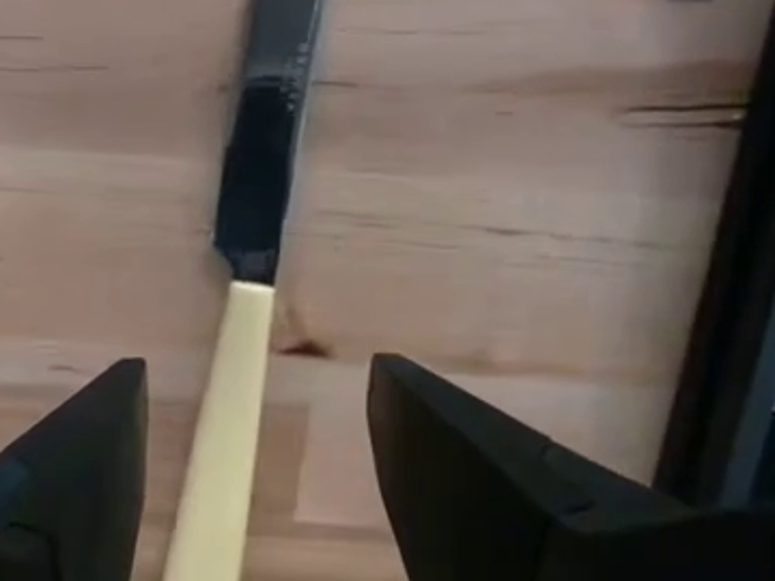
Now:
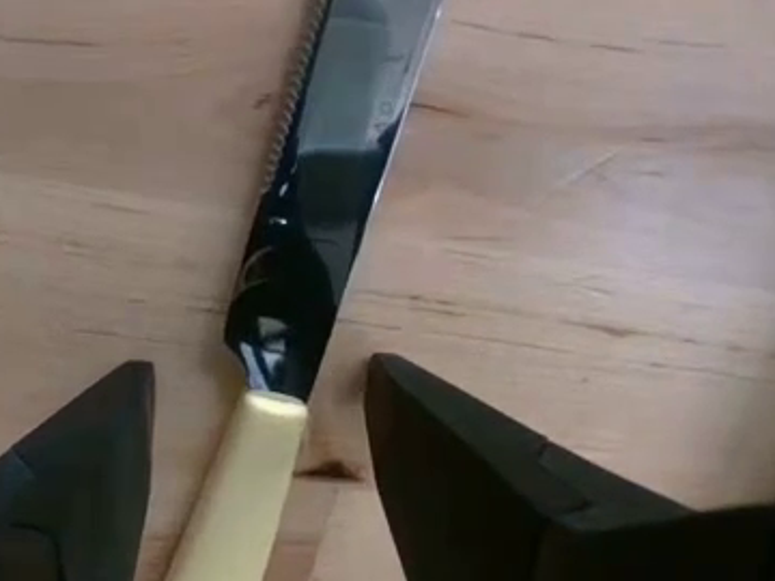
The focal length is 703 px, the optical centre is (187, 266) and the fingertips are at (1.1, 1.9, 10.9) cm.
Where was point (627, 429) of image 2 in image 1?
[536, 309]
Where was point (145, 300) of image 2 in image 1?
[160, 226]
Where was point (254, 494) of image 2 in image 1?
[240, 380]
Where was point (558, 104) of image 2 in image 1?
[422, 73]
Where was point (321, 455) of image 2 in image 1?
[297, 334]
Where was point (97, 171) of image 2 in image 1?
[125, 144]
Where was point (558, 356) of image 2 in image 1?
[465, 253]
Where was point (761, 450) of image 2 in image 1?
[653, 321]
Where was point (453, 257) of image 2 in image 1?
[370, 184]
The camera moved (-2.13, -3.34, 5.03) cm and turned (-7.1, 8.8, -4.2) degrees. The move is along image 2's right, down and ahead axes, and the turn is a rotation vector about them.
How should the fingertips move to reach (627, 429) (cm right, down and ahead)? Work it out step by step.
In image 1: (536, 309)
Lens distortion: small
Corrected for the turn = (536, 309) rotated by (7.1, -8.8, 4.2) degrees = (409, 242)
Disparity in x = 409 − 627 = -218 px
Pixels from centre = 409 − 187 = 222 px
Depth = (focal length × move right − pixels from centre × move ahead) / disparity = (703 × (-2.13) − 222 × 5.03) / (-218) = (-1497.39 − 1116.66) / (-218) = -2614.05 / (-218) = 12.0 cm
Right of the camera = (x − centre x) × depth / focal length = (627 − 187) × 12.0 / 703 = 7.5 cm
Down from the camera = (y − centre y) × depth / focal length = (429 − 266) × 12.0 / 703 = 2.8 cm
Offset = (right, down, depth) − fingertips = (7.5, 2.8, 12.0) − (1.1, 1.9, 10.9) = (6.4, 0.9, 1.1) cm
If I closed now, would that point be between the fingertips? no
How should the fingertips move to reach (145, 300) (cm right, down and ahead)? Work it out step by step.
In image 1: (160, 226)
Lens distortion: small
Corrected for the turn = (160, 226) rotated by (7.1, -8.8, 4.2) degrees = (55, 130)
Disparity in y = 130 − 300 = -170 px
Pixels from centre = 130 − 266 = -136 px
Depth = (focal length × move down − pixels from centre × move ahead) / disparity = (703 × (-3.34) − (-136) × 5.03) / (-170) = (-2348.02 − (-684.08)) / (-170) = -1663.94 / (-170) = 9.8 cm
Right of the camera = (x − centre x) × depth / focal length = (145 − 187) × 9.8 / 703 = -0.6 cm
Down from the camera = (y − centre y) × depth / focal length = (300 − 266) × 9.8 / 703 = 0.5 cm
Offset = (right, down, depth) − fingertips = (-0.6, 0.5, 9.8) − (1.1, 1.9, 10.9) = (-1.7, -1.4, -1.1) cm
If I closed now, would that point be between the fingertips? maybe
